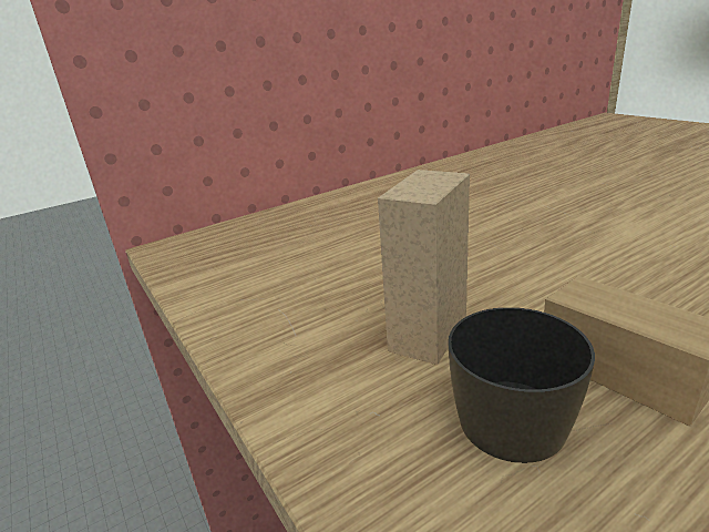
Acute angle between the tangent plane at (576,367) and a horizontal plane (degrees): 84 degrees
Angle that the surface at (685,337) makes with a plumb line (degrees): 90 degrees
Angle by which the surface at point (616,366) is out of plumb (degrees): 0 degrees
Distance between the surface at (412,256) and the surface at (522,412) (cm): 12.4 centimetres
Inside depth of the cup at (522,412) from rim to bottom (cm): 5.5 centimetres
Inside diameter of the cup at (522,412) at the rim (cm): 7.7 centimetres
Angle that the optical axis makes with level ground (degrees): 27 degrees
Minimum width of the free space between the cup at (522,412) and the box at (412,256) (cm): 3.1 centimetres
